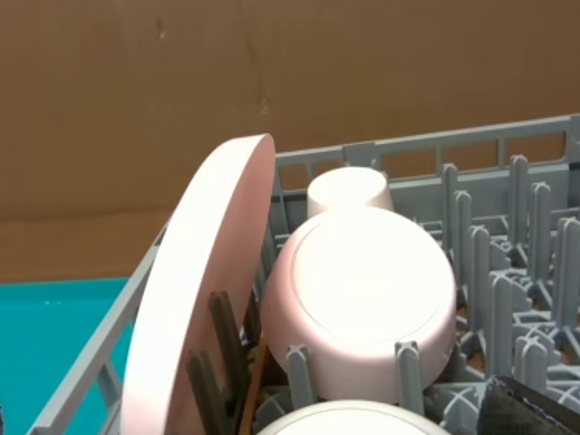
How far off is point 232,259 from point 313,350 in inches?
2.75

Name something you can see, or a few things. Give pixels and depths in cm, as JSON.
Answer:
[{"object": "plate", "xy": [187, 313], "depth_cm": 17.6}, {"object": "thin wooden chopstick", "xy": [254, 390], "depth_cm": 31.8}]

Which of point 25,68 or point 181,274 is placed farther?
point 25,68

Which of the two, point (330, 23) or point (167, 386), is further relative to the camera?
point (330, 23)

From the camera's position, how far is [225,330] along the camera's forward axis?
304mm

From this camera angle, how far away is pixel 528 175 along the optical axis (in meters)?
0.461

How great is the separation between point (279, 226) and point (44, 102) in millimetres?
380

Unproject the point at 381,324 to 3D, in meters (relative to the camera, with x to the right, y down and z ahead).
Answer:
(0.045, 0.054, 0.259)

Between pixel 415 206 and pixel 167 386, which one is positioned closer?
pixel 167 386

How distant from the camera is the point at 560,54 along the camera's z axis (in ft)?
1.755

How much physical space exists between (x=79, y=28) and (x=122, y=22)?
6.0cm

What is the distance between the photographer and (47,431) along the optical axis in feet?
0.682

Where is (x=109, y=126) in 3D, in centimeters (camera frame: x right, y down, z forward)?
(-24.0, -12.1, 64.3)

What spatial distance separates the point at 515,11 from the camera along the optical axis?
522mm

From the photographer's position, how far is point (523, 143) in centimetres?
49.5

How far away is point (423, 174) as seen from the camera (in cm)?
48.8

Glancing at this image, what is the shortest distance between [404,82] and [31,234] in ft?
1.751

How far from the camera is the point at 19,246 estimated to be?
0.647m
